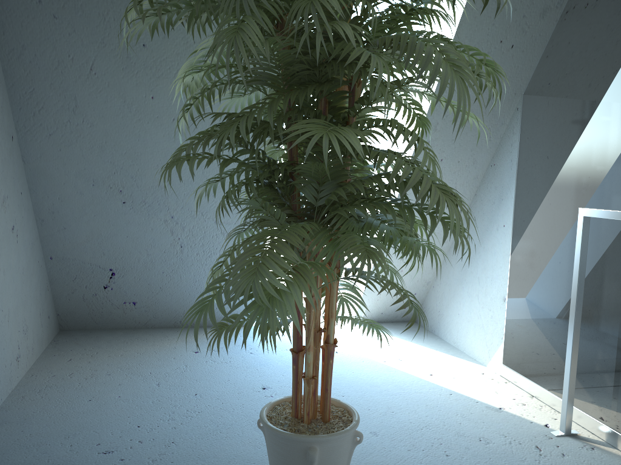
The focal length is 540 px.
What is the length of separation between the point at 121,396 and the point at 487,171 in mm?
2055

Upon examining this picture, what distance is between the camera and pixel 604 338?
2013mm

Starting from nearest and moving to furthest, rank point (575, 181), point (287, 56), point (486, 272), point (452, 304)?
point (287, 56) → point (575, 181) → point (486, 272) → point (452, 304)

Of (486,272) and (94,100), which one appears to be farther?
(486,272)

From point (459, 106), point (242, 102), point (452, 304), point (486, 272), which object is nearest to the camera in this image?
point (459, 106)

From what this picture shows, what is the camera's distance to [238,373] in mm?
2548

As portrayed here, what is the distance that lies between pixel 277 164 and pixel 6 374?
5.12 ft

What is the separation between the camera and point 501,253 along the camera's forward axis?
2.67 m

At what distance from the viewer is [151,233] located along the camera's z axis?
2736 mm

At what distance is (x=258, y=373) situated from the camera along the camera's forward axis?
2549mm

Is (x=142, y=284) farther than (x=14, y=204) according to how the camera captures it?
Yes

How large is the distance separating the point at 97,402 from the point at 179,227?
93cm

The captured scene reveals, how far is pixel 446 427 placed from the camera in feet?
6.76

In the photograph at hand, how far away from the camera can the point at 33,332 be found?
8.40 ft

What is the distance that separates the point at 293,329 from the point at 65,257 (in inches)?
68.7

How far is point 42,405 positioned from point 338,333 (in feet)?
5.58

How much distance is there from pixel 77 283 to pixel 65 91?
3.74ft

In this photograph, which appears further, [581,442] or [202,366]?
[202,366]

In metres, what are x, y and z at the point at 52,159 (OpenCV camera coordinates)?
(-1.13, -0.32, 2.36)

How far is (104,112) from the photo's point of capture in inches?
88.4

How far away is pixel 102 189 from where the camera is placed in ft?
8.22

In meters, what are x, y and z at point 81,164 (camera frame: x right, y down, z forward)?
(-1.02, -0.30, 2.40)

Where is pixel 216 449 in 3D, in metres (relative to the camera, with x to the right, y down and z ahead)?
(-0.32, 0.74, 1.83)
